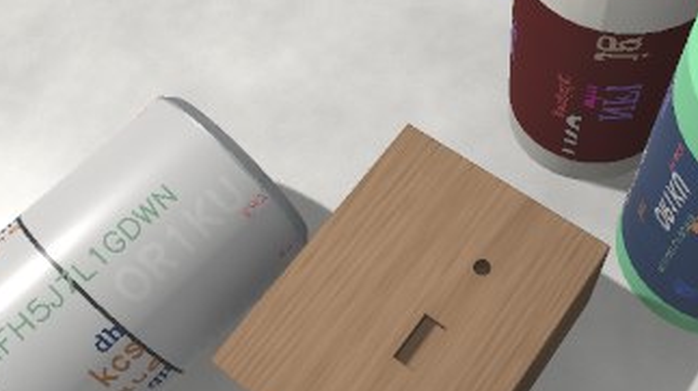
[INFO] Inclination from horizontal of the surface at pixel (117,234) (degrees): 15
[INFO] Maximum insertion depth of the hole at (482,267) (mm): 8
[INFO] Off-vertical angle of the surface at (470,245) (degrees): 90
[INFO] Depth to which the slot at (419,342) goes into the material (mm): 5
